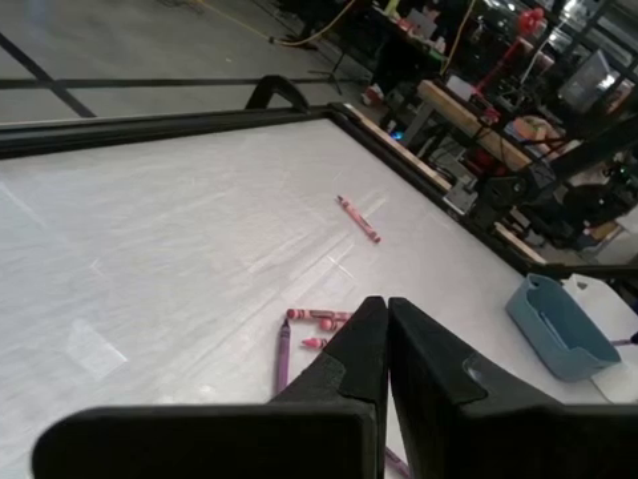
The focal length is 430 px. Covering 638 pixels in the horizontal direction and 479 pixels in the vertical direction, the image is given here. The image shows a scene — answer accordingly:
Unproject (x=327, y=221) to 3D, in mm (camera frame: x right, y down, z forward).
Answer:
(12, -23, 562)

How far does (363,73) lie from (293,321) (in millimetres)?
3532

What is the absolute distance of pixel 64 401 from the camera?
245 millimetres

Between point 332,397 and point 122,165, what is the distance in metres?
0.425

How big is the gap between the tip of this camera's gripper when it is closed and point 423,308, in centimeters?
43.6

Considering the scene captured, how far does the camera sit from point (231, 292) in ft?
1.232

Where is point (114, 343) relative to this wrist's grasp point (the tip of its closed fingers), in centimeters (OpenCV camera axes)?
(-14.8, 4.8, 17.7)

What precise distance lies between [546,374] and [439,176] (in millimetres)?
463

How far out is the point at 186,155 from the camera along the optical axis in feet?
1.650

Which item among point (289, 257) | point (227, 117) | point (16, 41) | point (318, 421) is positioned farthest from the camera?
point (16, 41)

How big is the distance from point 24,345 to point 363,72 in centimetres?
366.7

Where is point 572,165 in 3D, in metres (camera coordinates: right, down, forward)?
(0.409, -0.119, 0.668)

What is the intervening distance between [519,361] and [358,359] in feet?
1.841

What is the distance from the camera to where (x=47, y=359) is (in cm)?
25.7

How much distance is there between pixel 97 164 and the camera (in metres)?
0.410

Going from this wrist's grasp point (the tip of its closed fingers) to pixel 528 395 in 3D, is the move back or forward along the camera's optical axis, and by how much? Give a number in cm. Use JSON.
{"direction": "back", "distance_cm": 5.0}

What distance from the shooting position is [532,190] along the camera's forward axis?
0.715 m

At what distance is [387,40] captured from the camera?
3154 mm

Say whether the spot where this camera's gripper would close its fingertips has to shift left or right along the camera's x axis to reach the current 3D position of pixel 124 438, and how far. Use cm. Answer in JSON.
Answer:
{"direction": "left", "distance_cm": 3.3}

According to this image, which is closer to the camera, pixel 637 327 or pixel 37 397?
pixel 37 397

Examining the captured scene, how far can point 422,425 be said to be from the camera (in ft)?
0.239

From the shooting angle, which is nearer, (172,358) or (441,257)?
(172,358)

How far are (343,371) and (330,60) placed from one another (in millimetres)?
3948

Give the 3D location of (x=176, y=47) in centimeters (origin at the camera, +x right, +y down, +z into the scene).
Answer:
(-86.4, -116.7, 266.7)

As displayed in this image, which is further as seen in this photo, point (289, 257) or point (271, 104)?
point (271, 104)

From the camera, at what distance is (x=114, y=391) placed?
0.860 ft

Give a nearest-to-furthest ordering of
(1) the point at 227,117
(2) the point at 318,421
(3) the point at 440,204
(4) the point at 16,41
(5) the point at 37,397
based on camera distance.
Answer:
(2) the point at 318,421 → (5) the point at 37,397 → (1) the point at 227,117 → (3) the point at 440,204 → (4) the point at 16,41
